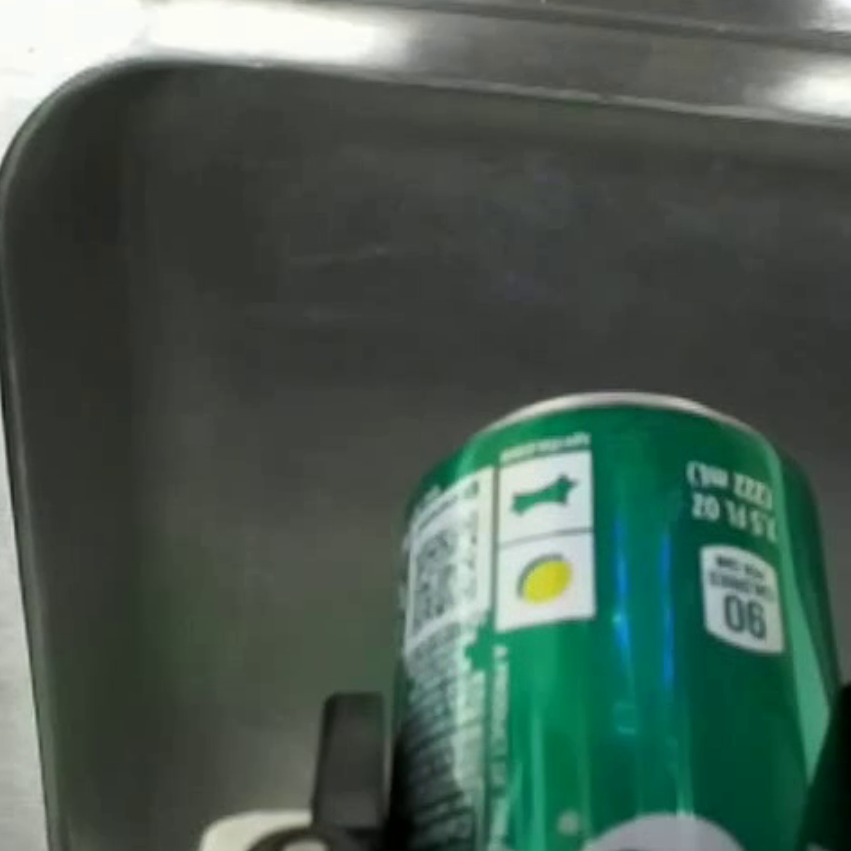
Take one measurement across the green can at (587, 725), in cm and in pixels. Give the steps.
Actual span: about 5.0 cm
Edges: (392, 735), (834, 714)
Span in pixels = sqrt((834 - 392)^2 + (735 - 714)^2) = 442 px
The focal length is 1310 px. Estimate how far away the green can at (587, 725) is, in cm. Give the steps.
Distance from the camera = focal length * actual span / span in pixels = 1310 * 5.0 / 442 = 14.8 cm
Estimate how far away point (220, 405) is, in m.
0.48
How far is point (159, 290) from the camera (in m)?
0.44
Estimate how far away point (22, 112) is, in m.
0.30
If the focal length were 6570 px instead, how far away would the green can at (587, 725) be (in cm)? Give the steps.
Distance from the camera = focal length * actual span / span in pixels = 6570 * 5.0 / 442 = 74.3 cm
